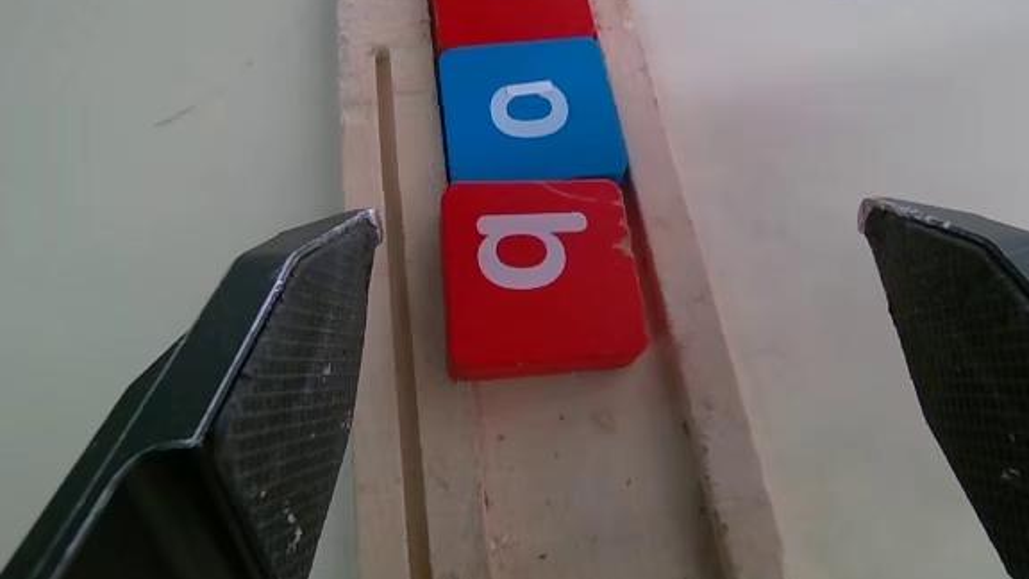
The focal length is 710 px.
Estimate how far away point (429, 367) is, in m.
0.108
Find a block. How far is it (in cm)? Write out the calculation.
Pixel: (542, 279)
Edge pixels: (445, 283), (637, 270)
Size in the image = sqrt((637 - 445)**2 + (283 - 270)**2) = 192 px
Actual size ~ 2.9 cm
Depth = focal length * actual size / size in the image = 710 * 2.9 / 192 = 10.7 cm
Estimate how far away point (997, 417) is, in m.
0.070
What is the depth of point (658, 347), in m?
0.110
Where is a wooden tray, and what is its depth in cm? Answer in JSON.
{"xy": [593, 494], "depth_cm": 10.1}
